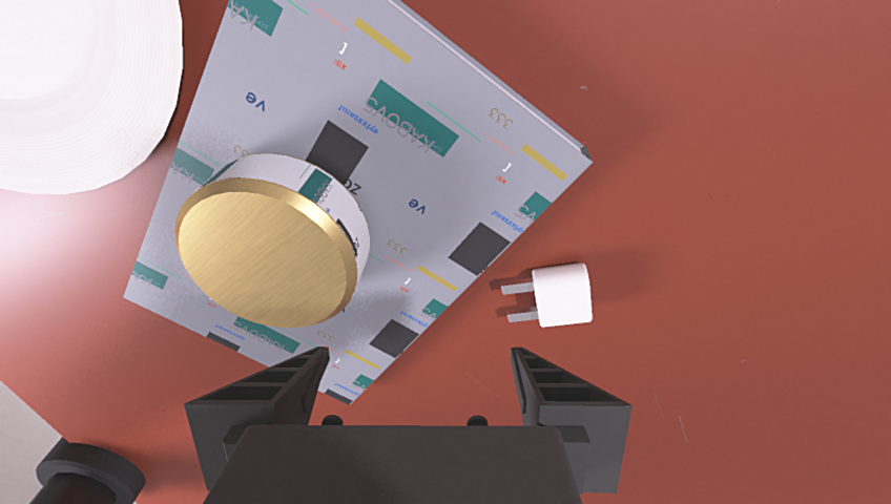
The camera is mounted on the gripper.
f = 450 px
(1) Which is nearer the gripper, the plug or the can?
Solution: The can is the closer one.
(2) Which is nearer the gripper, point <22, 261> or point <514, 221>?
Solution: Point <514, 221> is the closer one.
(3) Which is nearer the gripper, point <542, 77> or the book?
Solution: The book is the closer one.
